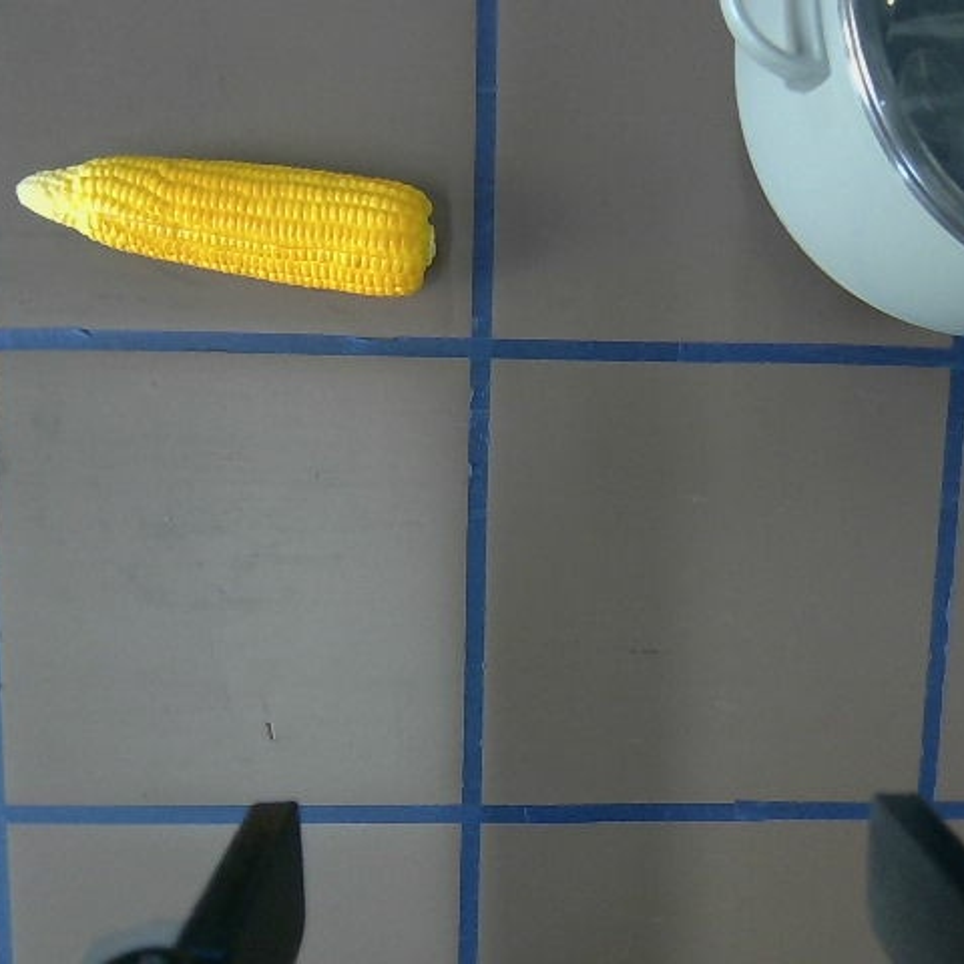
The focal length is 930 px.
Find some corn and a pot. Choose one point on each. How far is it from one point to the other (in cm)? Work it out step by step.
Corn: at (231, 225), depth ≈ 39.7 cm
Pot: at (862, 221), depth ≈ 36.2 cm
Difference across the image ≈ 25.6 cm
Depth difference = 39.7 - 36.2 = 3.5 cm
Straight-line distance = √(difference across the image² + depth difference²) = √(25.6² + 3.5²) = 25.8 cm
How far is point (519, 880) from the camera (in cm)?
48.5
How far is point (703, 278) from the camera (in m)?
0.453
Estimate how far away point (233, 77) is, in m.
0.433
